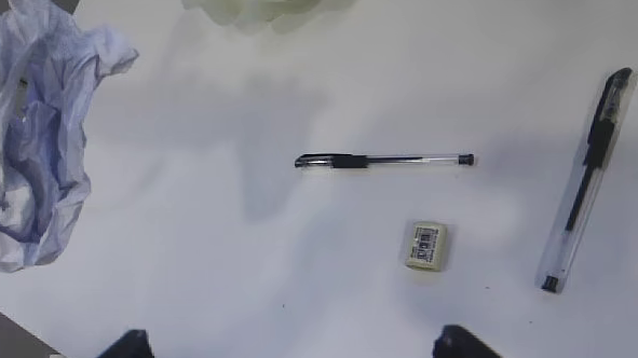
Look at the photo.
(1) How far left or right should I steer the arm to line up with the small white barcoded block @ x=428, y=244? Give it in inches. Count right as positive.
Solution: 3.9
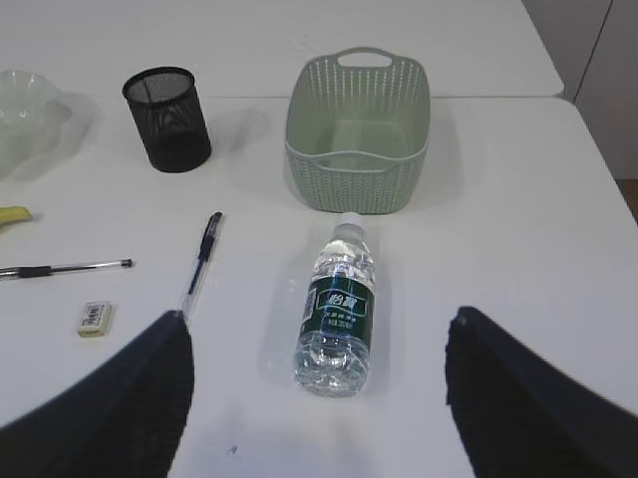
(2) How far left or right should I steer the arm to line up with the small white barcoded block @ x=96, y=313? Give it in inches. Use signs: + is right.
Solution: -7.9
